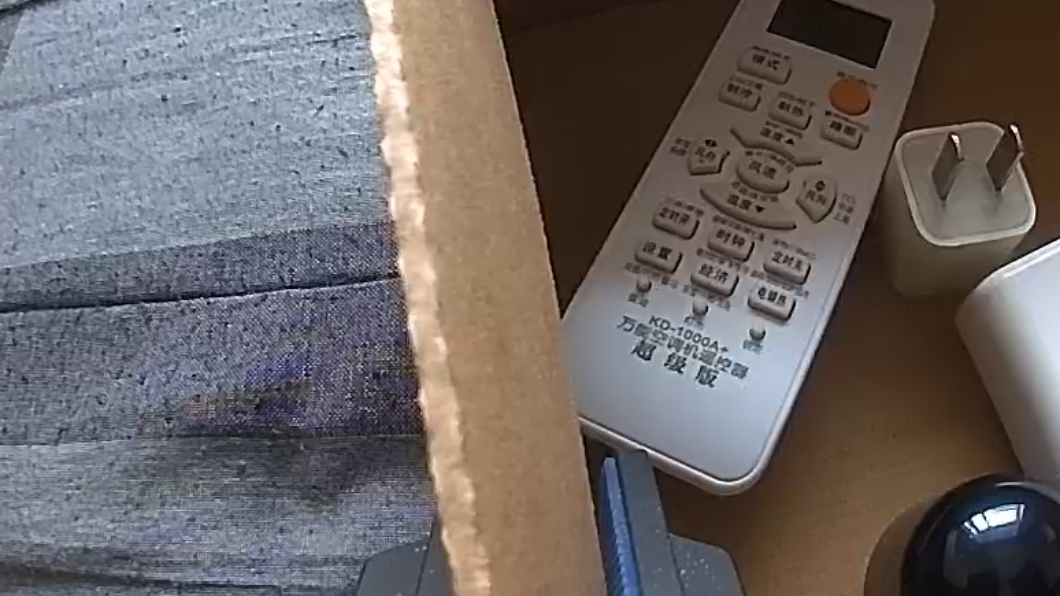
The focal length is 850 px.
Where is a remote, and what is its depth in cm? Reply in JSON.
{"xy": [700, 313], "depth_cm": 15.6}
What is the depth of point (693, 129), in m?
0.177
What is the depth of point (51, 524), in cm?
17.8
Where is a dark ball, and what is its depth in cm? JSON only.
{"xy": [997, 573], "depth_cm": 11.6}
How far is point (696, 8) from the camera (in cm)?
21.0
